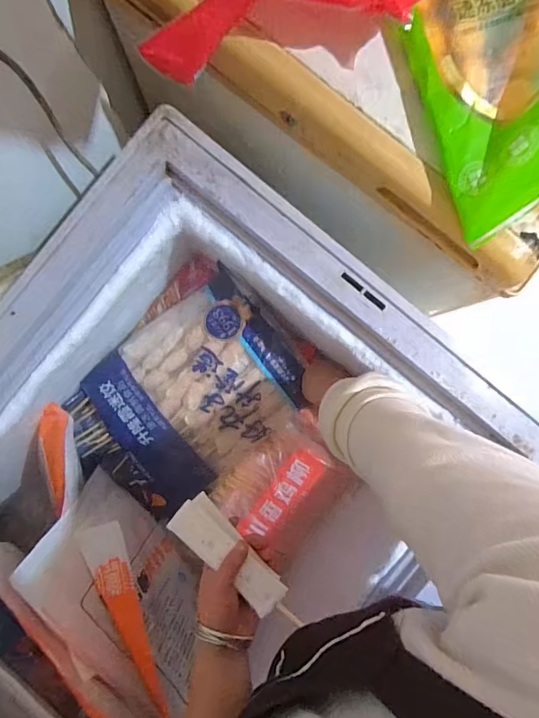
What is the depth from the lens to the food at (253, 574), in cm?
45.1
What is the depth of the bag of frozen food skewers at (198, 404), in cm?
62.9
